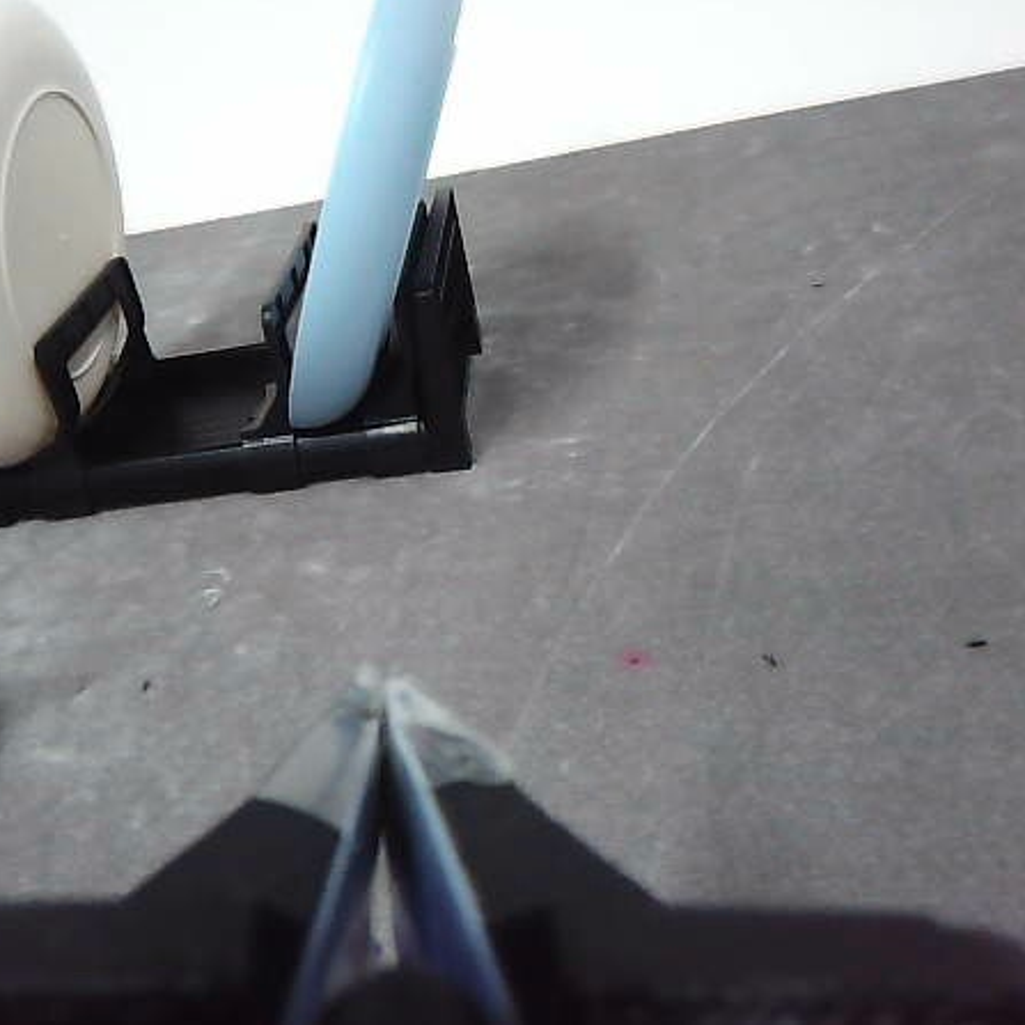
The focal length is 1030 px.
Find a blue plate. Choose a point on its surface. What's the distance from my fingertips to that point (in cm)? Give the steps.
Where the fingertips would meet: pixel (384, 702), depth ≈ 13.4 cm
Blue plate: pixel (374, 191), depth ≈ 32.9 cm
Ahead = object depth − fingertip depth = 32.9 − 13.4 = 19.5 cm
Right of the fingertips ≈ -0.3 cm
Down from the fingertips ≈ -12.5 cm
Total distance = √(ahead² + right² + down²) = √(19.5² + (-0.3)² + (-12.5)²) = 23.2 cm
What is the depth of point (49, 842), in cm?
29.7
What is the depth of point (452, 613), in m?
0.34
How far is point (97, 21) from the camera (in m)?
0.72
